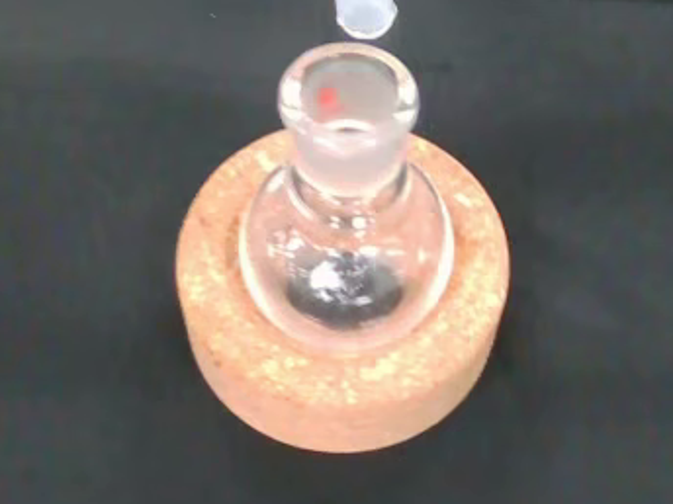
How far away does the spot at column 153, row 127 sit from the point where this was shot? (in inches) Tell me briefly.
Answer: Around 13.1 inches.
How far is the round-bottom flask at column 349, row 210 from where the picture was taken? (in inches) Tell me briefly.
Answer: 9.8 inches from the camera.
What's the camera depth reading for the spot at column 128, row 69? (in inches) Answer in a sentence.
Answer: That's 13.4 inches.
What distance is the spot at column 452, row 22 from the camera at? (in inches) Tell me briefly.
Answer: Roughly 13.9 inches from the viewpoint.
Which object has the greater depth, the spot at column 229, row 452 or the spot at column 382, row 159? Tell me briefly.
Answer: The spot at column 229, row 452.
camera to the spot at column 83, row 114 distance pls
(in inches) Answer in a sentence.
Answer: That's 13.1 inches.
